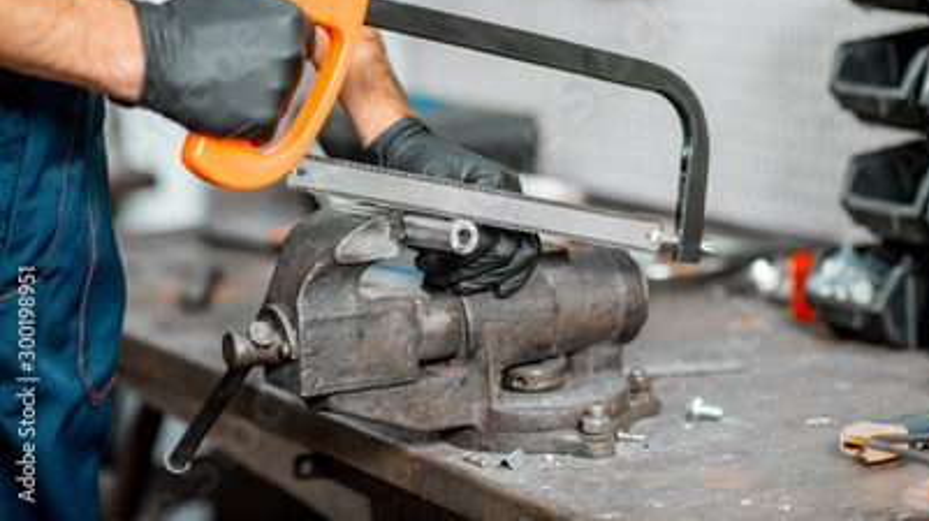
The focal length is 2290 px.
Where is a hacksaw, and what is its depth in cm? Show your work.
Position in the image: (434, 193)
Edges: (188, 137), (703, 174)
Apparent size = √((703 - 188)² + (174 - 137)²) = 516 px
Physical size ≈ 36.0 cm
Depth = focal length · physical size / apparent size = 2290 · 36.0 / 516 = 159.8 cm
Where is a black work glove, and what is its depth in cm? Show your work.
Position in the image: (223, 56)
Edges: (147, 61), (311, 49)
Apparent size = √((311 - 147)² + (61 - 49)²) = 164 px
Physical size ≈ 11.0 cm
Depth = focal length · physical size / apparent size = 2290 · 11.0 / 164 = 153.6 cm
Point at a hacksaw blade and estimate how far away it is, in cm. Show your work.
Position in the image: (476, 202)
Edges: (290, 174), (675, 239)
Apparent size = √((675 - 290)² + (239 - 174)²) = 390 px
Physical size ≈ 27.8 cm
Depth = focal length · physical size / apparent size = 2290 · 27.8 / 390 = 163.2 cm
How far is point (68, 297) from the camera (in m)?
1.682
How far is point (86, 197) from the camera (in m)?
1.693
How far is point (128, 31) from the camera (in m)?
1.527
